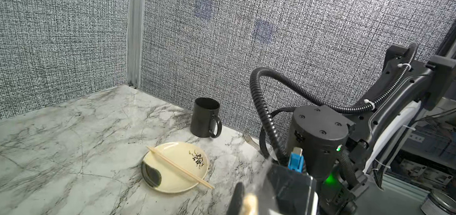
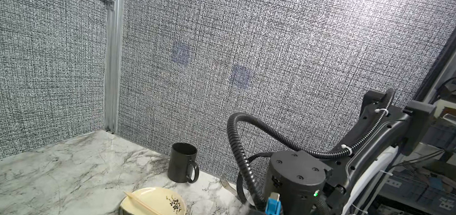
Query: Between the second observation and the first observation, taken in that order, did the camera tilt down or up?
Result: down
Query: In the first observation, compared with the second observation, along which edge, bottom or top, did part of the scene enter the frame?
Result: bottom
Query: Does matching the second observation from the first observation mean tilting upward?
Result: yes
